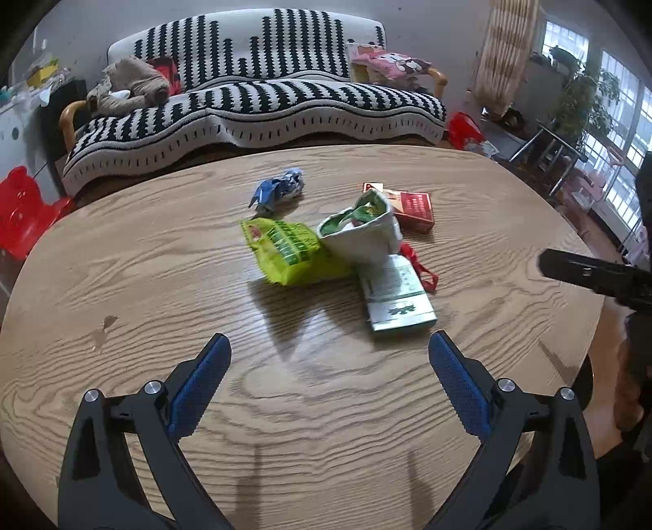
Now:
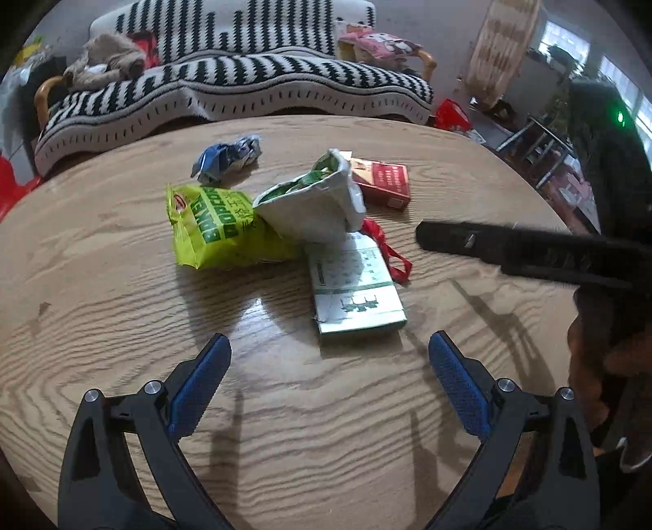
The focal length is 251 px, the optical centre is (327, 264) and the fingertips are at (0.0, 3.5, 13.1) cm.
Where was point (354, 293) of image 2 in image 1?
[396, 301]
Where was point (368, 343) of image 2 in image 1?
[408, 338]
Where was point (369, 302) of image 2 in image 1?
[408, 307]
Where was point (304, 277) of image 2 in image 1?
[357, 290]
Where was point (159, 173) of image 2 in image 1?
[210, 202]
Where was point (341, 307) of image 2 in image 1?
[387, 311]
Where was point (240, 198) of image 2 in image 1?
[305, 229]
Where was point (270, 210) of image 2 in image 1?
[334, 241]
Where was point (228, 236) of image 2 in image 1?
[303, 260]
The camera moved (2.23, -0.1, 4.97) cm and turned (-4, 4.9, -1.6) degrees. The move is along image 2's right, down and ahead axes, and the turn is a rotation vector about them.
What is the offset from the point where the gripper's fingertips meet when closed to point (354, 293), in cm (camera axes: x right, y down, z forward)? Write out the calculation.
In image 1: (396, 301)
Lens distortion: too large to triangulate
Depth by eye ≈ 16.0 cm
Right of the camera = (x - centre x) × depth / focal length = (354 - 327) × 16.0 / 251 = 1.7 cm
Down from the camera = (y - centre y) × depth / focal length = (293 - 264) × 16.0 / 251 = 1.8 cm
From the fingertips = (right, down, depth) - fingertips = (1.7, 1.8, 16.0) - (0.0, 3.5, 13.1) = (1.7, -1.7, 2.9) cm
Between the fingers? no
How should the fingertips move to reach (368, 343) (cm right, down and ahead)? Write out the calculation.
In image 1: (408, 338)
Lens distortion: too large to triangulate
Depth by eye ≈ 15.7 cm
Right of the camera ≈ 2.7 cm
Down from the camera ≈ 5.2 cm
From the fingertips = (right, down, depth) - fingertips = (2.7, 5.2, 15.7) - (0.0, 3.5, 13.1) = (2.7, 1.7, 2.6) cm
Between the fingers? no
